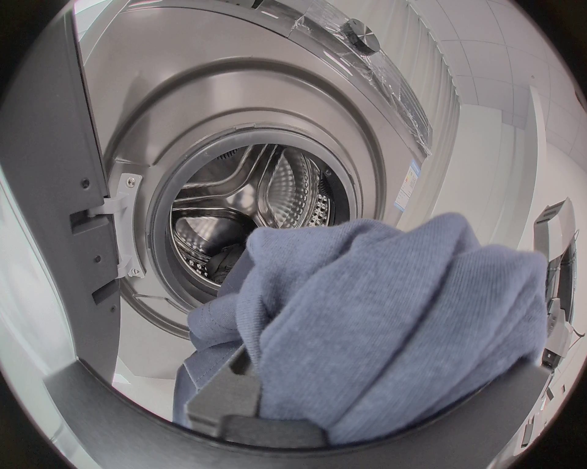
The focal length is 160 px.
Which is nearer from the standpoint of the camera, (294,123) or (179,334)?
(294,123)

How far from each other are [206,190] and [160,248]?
0.297 meters

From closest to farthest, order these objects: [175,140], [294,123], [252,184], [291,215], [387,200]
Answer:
[175,140]
[294,123]
[387,200]
[252,184]
[291,215]

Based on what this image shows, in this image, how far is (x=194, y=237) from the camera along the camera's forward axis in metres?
0.441

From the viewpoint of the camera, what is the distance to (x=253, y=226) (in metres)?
0.517

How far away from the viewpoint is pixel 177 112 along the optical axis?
0.107 m

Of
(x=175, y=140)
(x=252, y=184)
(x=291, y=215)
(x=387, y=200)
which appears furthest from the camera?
(x=291, y=215)

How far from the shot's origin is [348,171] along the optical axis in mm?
213

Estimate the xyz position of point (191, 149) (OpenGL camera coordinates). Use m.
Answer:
(-0.098, 0.082, -0.127)

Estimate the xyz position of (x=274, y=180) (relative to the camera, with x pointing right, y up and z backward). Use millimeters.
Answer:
(-59, 166, -481)

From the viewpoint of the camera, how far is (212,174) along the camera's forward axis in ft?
1.286

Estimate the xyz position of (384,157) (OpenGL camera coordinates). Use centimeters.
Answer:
(15.4, 12.9, -23.0)

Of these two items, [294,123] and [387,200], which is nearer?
[294,123]

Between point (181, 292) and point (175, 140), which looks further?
point (181, 292)

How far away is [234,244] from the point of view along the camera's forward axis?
1.579 feet

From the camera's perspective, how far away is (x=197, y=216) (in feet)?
1.398

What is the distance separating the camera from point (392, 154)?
0.767 ft

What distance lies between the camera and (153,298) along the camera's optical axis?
17.4cm

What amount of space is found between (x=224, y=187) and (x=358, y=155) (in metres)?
0.354

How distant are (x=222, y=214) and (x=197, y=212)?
7.6cm

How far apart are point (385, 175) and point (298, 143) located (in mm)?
177

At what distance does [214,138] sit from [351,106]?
6.92 inches

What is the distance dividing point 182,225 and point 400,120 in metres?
0.585
